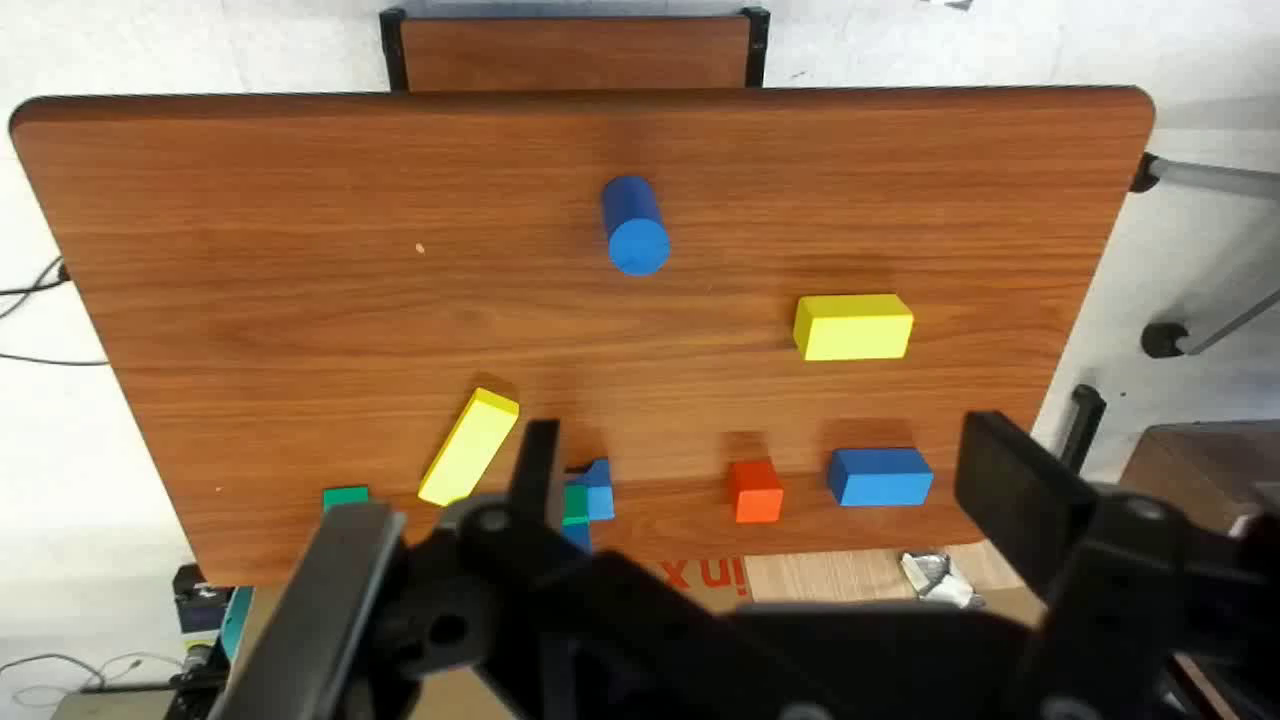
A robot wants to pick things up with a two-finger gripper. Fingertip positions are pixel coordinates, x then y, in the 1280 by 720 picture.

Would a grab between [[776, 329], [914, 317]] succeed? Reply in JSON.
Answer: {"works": true}

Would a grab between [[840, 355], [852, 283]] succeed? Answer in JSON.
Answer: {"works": true}

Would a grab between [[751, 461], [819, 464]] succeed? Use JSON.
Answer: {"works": false, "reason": "slips"}

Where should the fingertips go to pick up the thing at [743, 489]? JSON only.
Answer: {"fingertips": [[715, 493], [791, 490]]}

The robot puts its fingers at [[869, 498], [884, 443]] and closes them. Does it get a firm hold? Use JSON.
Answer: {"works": true}

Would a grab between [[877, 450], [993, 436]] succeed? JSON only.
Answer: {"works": false, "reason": "finger_hits_object"}

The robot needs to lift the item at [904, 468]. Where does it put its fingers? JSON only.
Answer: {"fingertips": [[820, 469], [935, 456]]}

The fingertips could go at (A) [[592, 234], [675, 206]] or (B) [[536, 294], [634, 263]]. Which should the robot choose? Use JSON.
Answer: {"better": "A", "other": "finger_hits_object"}

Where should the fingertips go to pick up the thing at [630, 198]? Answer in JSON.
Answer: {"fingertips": [[586, 230], [682, 211]]}

